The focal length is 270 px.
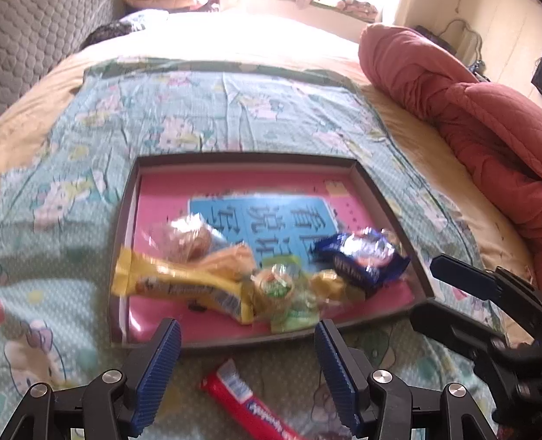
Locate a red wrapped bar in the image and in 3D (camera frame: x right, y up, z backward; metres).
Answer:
(260, 417), at (-0.005, -0.132, -0.145)

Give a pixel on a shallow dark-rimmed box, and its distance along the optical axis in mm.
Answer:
[382,200], 328 mm

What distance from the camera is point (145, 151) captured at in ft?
1.109

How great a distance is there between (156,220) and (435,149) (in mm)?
662

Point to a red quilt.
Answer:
(495,130)

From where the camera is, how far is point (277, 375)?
188mm

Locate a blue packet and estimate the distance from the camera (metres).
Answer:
(360, 256), 0.226 metres

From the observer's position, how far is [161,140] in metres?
0.360

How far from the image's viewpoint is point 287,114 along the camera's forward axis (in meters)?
0.478

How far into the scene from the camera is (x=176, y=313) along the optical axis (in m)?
0.203

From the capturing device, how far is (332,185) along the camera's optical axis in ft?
1.190

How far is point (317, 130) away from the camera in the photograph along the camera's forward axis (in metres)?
0.463

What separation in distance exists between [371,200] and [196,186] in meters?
0.225

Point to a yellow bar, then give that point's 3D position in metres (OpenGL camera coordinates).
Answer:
(177, 285), at (-0.066, -0.046, -0.179)

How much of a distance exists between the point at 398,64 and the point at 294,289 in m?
0.743

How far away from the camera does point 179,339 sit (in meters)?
0.106

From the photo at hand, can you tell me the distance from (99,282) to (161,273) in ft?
0.307

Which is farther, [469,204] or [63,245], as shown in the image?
[469,204]

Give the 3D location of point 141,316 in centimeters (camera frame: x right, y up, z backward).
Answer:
(-10.6, -7.7, -19.0)

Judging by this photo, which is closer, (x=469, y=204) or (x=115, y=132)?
(x=115, y=132)

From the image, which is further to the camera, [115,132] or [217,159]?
[115,132]

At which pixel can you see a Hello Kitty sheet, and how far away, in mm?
(38, 261), 196 mm

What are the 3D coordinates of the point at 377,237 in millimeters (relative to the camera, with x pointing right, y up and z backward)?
(103, -15, -244)
